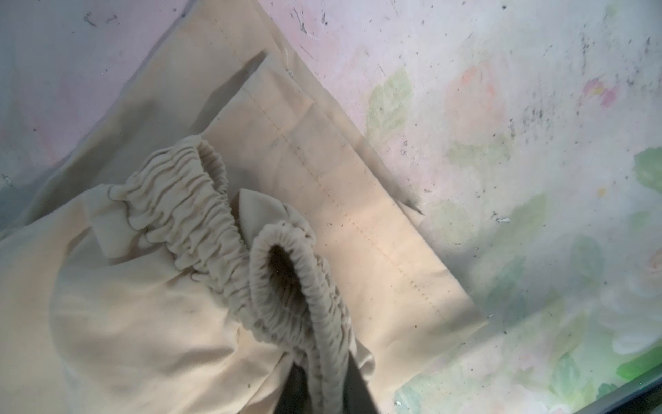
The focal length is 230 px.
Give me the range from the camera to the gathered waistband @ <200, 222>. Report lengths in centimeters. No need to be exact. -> Its depth is about 11 centimeters.
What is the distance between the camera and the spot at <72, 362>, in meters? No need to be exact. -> Roughly 0.11 meters from the viewpoint.
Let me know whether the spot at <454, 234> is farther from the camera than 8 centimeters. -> Yes.
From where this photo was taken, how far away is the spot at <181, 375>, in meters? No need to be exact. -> 0.12 meters, roughly.
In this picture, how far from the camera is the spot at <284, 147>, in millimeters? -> About 150 millimeters.
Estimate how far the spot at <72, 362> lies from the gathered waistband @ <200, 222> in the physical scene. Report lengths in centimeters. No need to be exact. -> It's about 9 centimeters.
